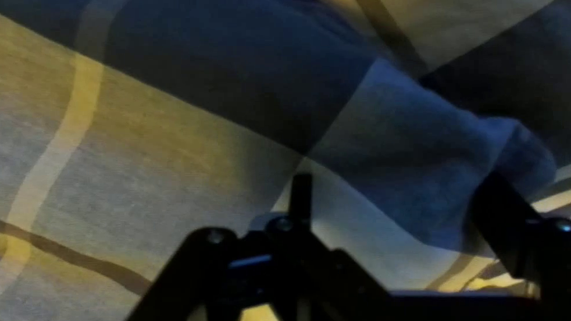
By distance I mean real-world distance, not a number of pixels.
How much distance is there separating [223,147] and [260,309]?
0.217ft

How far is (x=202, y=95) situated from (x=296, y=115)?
3.2 cm

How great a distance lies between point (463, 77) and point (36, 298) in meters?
0.19

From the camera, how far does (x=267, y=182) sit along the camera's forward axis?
151 mm

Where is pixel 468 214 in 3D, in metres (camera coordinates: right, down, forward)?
(0.063, 0.019, 0.143)

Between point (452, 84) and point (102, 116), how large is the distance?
12.8 cm

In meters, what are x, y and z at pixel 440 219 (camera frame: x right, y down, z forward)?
(0.053, 0.020, 0.142)

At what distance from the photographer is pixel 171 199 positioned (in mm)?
157

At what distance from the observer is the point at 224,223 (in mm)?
159

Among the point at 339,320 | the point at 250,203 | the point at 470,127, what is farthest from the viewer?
the point at 250,203

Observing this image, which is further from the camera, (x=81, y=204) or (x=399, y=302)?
(x=81, y=204)

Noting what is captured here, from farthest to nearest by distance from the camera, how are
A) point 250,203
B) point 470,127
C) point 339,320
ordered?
1. point 250,203
2. point 470,127
3. point 339,320

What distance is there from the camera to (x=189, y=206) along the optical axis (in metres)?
0.16

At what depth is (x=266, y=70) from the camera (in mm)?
138

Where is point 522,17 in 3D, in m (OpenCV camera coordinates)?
(0.083, -0.050, 0.144)

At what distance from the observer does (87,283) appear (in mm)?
168

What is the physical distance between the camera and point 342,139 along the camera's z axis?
140mm

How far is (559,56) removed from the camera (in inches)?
5.67

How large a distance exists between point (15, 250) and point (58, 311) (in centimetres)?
2.9

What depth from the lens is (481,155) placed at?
0.430 feet

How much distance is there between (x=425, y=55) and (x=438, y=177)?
2.06 inches
